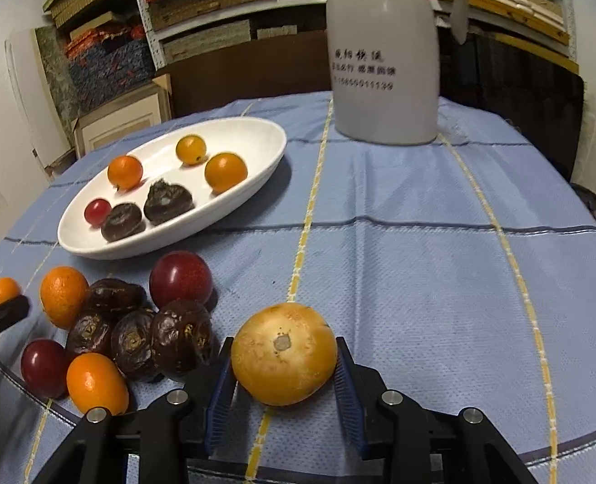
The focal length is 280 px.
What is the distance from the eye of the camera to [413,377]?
115 millimetres

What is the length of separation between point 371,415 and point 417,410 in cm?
1.4

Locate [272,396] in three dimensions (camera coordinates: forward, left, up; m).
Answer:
(0.091, 0.009, -0.057)

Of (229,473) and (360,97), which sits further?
(360,97)

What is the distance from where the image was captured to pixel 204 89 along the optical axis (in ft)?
3.255

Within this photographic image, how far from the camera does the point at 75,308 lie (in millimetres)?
140

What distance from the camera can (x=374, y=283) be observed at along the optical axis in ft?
0.524

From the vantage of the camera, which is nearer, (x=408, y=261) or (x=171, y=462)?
(x=171, y=462)

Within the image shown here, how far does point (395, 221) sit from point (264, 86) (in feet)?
3.317

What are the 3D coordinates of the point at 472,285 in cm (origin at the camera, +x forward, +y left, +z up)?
(14.8, -10.9, -2.4)

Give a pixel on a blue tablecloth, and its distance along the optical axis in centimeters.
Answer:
(421, 283), 15.6 centimeters

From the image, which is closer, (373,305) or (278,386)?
(278,386)

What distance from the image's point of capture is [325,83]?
959 mm

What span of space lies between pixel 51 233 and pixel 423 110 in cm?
50.7

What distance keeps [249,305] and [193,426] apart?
0.329 ft

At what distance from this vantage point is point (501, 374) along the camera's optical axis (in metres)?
0.104

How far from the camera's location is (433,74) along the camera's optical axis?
25.3 cm

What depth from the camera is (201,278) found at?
0.145 m
